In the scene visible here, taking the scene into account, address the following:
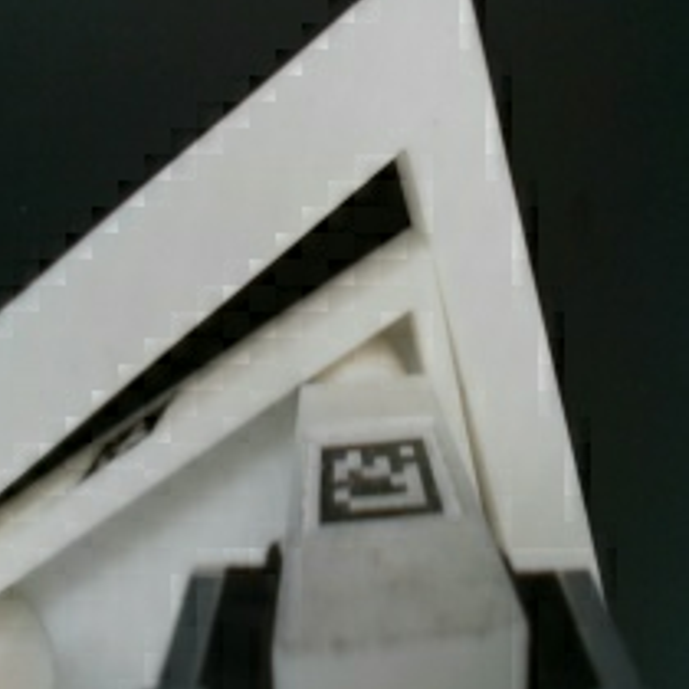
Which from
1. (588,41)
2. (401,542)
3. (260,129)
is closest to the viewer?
(401,542)

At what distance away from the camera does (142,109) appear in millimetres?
140

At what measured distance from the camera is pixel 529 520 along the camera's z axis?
128 mm

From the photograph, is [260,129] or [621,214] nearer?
[260,129]

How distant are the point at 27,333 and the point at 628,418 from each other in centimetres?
16.2

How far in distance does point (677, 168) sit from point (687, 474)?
0.054m

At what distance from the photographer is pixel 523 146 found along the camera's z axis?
14.4cm

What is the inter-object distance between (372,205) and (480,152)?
0.036 meters

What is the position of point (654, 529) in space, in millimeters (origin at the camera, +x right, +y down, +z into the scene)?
(97, 33, 161)

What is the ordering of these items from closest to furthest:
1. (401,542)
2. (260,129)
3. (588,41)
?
(401,542) → (260,129) → (588,41)

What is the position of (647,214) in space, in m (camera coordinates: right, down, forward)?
(0.088, -0.021, 0.148)

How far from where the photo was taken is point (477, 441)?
125mm

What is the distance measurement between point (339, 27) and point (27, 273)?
3.72 inches

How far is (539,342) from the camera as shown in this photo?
0.122 metres

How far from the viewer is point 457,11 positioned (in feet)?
0.369

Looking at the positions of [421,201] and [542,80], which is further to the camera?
[542,80]

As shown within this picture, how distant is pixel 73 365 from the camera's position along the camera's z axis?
0.119 metres

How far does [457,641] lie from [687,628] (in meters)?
0.145

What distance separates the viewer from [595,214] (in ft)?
0.484

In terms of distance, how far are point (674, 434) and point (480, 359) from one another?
78mm

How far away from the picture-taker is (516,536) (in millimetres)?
128

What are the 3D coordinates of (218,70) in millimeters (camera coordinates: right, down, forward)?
(-34, -41, 139)

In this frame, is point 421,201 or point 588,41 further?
point 588,41
